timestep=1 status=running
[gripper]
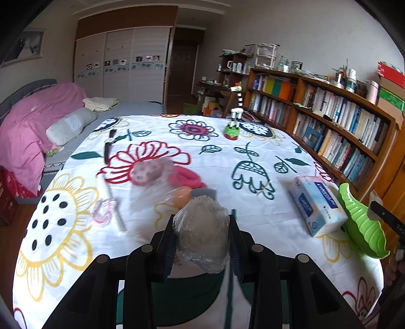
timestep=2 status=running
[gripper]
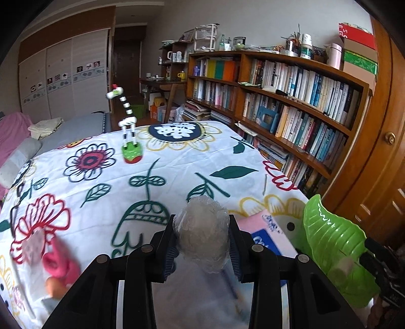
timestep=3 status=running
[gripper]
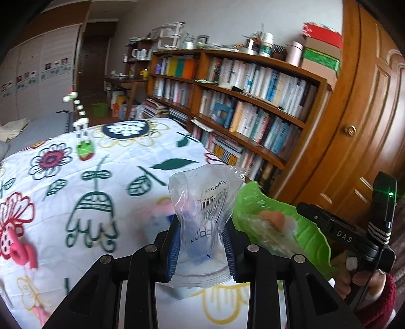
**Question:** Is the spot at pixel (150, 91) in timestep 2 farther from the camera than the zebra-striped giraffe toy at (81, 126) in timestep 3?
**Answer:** yes

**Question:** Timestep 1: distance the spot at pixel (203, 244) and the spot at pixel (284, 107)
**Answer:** 148.6 cm

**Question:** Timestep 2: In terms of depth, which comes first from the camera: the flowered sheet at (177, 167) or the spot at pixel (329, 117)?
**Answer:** the flowered sheet at (177, 167)

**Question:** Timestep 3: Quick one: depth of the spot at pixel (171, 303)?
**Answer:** 14.5 cm

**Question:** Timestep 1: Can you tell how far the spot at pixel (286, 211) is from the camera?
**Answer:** 26.1 cm

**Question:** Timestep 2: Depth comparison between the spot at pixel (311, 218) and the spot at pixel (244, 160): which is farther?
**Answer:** the spot at pixel (244, 160)

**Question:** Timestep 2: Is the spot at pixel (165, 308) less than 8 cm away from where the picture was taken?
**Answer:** no

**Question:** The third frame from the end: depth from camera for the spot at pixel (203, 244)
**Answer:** 10.0 cm

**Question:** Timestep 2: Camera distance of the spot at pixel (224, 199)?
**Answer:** 26.5 cm

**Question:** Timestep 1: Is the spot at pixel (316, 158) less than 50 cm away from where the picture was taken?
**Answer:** no

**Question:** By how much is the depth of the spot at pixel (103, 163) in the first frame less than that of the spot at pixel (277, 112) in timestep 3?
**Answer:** 38.9 cm

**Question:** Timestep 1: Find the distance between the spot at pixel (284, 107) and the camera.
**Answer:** 118.4 cm

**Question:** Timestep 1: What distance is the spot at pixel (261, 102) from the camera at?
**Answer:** 149.1 cm

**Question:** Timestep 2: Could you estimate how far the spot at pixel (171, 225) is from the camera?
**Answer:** 10.6 cm

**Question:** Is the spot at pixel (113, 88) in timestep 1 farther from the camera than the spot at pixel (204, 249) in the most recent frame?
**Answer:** yes

